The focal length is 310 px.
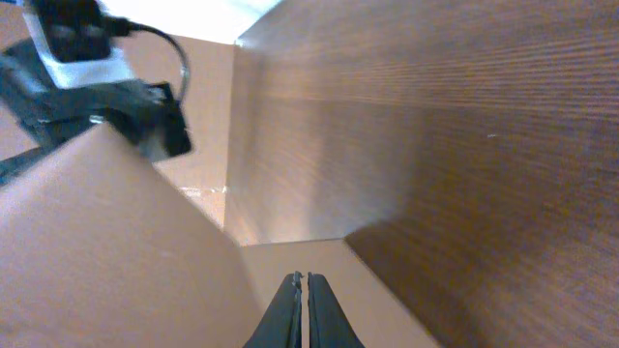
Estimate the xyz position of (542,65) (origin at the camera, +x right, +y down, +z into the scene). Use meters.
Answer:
(0.109, -0.050, 0.144)

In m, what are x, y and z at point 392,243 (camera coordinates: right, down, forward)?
(0.065, 0.053, 0.238)

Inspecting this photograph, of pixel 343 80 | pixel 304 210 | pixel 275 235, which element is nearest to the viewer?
pixel 343 80

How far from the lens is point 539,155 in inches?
5.67

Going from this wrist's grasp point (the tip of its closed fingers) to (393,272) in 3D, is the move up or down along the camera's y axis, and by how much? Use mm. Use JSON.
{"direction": "down", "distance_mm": 40}

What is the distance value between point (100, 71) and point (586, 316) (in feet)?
1.079

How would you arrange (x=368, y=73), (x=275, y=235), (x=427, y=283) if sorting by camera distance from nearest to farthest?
(x=427, y=283) → (x=368, y=73) → (x=275, y=235)

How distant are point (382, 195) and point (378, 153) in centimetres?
3.5

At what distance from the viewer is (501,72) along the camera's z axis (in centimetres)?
16.2

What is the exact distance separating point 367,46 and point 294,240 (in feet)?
0.852

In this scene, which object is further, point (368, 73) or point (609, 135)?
point (368, 73)

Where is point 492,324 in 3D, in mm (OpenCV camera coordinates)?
(97, 79, 162)

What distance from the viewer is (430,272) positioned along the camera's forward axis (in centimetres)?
20.2

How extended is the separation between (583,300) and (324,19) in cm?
33.8

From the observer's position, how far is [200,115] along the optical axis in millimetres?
893

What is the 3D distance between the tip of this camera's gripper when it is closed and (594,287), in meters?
0.119

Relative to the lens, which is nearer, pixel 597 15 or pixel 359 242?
pixel 597 15

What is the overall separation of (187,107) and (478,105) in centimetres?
83.7

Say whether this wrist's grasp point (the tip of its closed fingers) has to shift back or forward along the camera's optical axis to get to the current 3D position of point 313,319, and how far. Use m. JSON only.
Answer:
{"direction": "back", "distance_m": 0.030}

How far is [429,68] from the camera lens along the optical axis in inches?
8.18

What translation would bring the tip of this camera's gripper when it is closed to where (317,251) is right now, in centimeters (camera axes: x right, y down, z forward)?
(1.0, 3.5, 18.4)

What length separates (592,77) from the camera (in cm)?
12.7

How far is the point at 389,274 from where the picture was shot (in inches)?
9.49

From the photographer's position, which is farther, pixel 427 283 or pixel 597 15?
pixel 427 283

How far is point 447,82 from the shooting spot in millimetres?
195

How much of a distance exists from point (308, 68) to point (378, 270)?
10.30 inches

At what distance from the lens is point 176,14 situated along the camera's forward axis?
2.212 ft
